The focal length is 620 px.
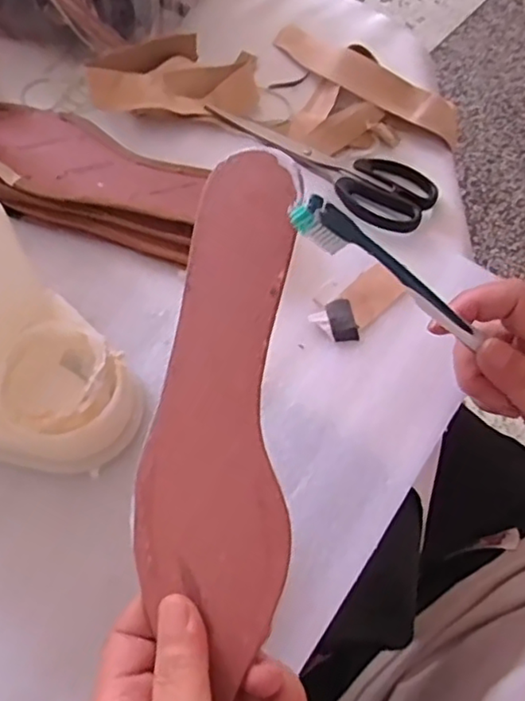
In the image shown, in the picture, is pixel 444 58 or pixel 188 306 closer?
pixel 188 306

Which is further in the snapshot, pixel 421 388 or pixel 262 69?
pixel 262 69

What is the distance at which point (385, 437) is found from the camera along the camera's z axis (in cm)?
37.8

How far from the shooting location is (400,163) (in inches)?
19.57

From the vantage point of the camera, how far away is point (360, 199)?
18.22 inches

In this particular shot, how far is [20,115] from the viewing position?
473 mm

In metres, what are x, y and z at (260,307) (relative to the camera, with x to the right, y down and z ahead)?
(-0.001, -0.019, 0.275)

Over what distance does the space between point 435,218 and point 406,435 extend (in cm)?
19.1

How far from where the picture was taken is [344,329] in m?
0.411

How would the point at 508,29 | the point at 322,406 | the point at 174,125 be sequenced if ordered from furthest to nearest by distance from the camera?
1. the point at 508,29
2. the point at 174,125
3. the point at 322,406

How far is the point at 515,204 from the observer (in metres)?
1.387

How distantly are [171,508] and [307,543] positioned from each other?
0.098 m

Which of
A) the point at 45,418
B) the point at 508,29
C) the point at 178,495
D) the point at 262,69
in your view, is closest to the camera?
the point at 178,495

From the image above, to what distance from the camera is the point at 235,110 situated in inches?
20.40

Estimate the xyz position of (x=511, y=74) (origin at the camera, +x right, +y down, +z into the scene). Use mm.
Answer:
(645, -713, 1577)

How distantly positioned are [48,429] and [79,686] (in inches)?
5.19

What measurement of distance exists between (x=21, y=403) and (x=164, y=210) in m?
0.165

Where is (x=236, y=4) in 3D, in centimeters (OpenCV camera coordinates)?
(-2.4, -32.2, 57.6)

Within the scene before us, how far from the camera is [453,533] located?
52.9 cm

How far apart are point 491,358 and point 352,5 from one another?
43.1 centimetres

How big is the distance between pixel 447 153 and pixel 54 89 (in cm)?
33.3

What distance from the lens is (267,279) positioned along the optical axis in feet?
0.903

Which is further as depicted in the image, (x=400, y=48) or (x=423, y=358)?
(x=400, y=48)
